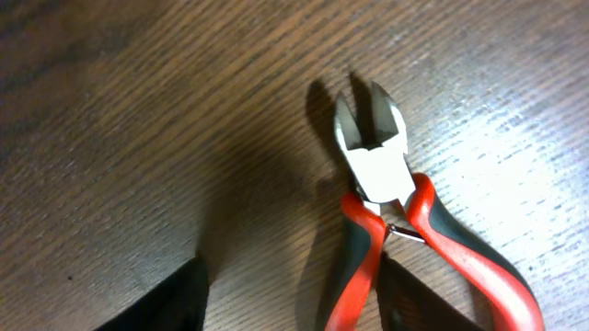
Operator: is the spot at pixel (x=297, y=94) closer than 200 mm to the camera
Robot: yes
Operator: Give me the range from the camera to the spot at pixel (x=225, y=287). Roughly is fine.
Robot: I'd say 101 mm.
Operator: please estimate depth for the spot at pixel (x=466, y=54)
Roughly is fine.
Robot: Maybe 76 mm.
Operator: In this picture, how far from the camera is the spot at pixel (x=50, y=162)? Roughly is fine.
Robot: Roughly 86 mm.
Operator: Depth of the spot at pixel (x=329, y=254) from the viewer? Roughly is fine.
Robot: Maybe 97 mm.
